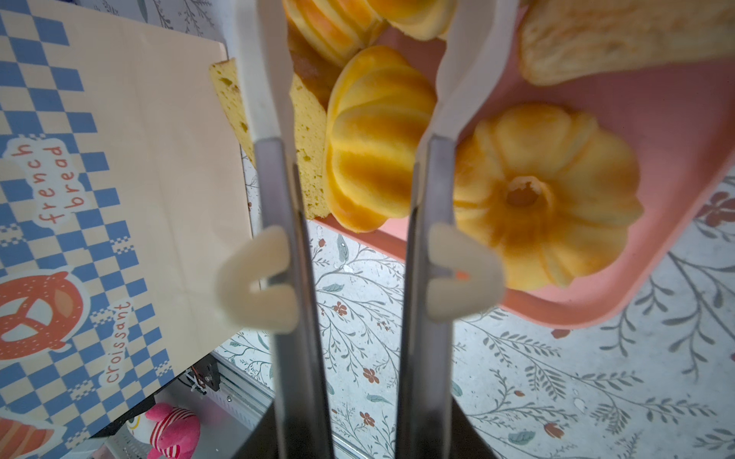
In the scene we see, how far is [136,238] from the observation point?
20.2 centimetres

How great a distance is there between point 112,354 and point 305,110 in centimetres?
23.5

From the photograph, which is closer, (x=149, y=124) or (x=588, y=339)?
(x=588, y=339)

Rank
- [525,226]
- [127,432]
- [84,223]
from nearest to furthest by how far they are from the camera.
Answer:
[525,226] → [84,223] → [127,432]

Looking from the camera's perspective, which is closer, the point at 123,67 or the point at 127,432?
the point at 123,67

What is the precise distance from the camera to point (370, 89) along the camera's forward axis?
12.0cm

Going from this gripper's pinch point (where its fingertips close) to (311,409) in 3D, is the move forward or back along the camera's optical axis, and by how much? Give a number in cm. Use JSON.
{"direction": "back", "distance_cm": 3.6}

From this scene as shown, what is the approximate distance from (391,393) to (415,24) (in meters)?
0.283

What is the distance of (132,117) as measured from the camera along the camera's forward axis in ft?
0.609

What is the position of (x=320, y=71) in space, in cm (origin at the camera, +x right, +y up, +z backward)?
(-2.7, 8.4, -15.1)

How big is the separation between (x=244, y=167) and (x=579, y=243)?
27.6 centimetres

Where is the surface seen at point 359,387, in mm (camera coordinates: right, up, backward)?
(-6, -168, -280)

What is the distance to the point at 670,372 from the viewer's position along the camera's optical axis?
146 millimetres

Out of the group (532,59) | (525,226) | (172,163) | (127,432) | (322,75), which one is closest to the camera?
(532,59)

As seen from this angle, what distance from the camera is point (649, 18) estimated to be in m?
0.080

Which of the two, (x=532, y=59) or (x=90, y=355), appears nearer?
(x=532, y=59)

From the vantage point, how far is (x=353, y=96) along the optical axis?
12.2cm

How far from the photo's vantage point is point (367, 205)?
0.425ft

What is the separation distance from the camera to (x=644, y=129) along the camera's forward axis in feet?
0.394

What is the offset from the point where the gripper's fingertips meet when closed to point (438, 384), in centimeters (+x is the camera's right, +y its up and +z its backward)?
(1.6, 2.0, 4.2)

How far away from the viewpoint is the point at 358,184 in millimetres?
124

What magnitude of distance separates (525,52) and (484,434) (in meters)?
0.262

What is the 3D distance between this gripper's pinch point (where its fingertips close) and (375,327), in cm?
15.5

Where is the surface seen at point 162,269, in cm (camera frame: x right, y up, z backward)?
(-17.5, -3.7, -22.1)

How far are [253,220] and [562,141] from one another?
0.276 metres

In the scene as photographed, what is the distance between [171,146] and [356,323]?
21.8 cm

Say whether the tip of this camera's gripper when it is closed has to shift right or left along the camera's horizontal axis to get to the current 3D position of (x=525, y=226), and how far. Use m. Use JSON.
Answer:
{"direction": "right", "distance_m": 0.080}
